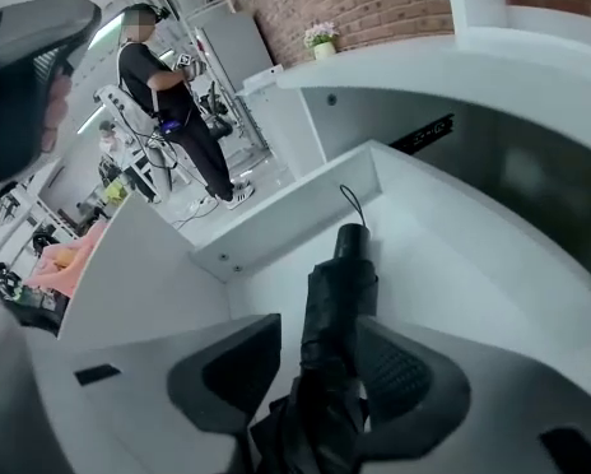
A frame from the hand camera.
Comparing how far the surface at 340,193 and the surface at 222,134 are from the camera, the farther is the surface at 222,134.
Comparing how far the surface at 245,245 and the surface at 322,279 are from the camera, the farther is the surface at 245,245.
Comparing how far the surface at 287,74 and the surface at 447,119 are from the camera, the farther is the surface at 447,119.
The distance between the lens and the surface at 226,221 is 1.486 m.
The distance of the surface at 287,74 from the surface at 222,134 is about 2.073 m.
